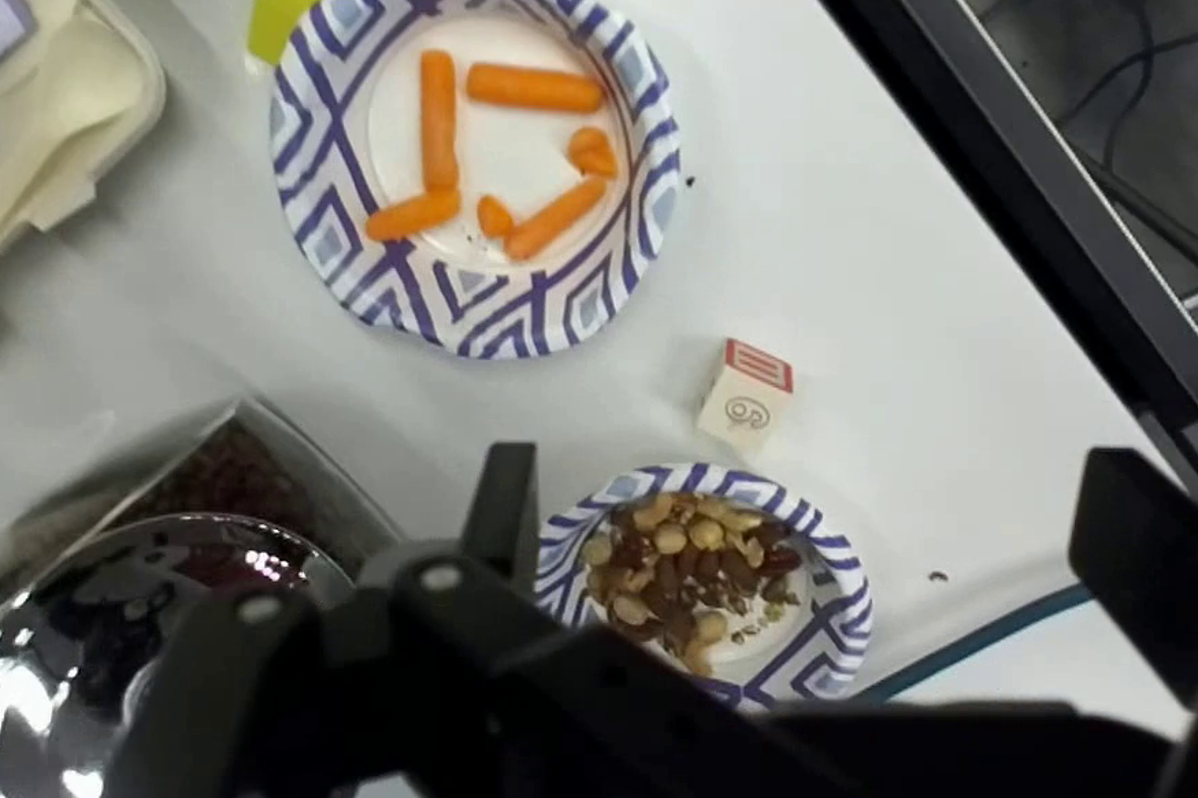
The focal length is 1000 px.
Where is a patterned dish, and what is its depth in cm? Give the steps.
Position in the image: (652, 151)
Edges: (270, 162), (680, 146)
Apparent span = sqrt((680 - 270)^2 + (162 - 146)^2) = 410 px
Physical span: about 14.8 cm
Distance = focal length * physical span / apparent span = 1000 * 14.8 / 410 = 36.1 cm
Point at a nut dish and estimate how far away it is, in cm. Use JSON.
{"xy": [842, 583], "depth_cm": 41.2}
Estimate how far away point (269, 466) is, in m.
0.42
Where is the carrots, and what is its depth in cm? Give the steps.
Position in the image: (534, 89)
Edges: (466, 82), (603, 96)
Apparent span = sqrt((603 - 466)^2 + (96 - 82)^2) = 138 px
Physical span: about 5.1 cm
Distance = focal length * physical span / apparent span = 1000 * 5.1 / 138 = 37.0 cm
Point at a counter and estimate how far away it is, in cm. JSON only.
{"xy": [826, 193], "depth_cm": 38.1}
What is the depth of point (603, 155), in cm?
37.7
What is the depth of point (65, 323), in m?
0.45
